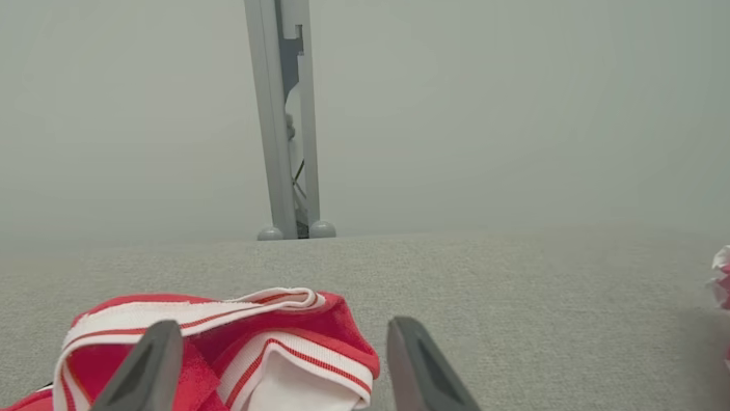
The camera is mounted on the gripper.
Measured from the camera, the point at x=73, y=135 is 660 millimetres away.
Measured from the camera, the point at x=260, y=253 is 422 millimetres away.
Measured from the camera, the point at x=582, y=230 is 458 millimetres away.
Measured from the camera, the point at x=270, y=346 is 196 millimetres away.
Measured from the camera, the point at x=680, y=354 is 305 millimetres away.
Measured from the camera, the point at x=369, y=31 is 661 millimetres away.
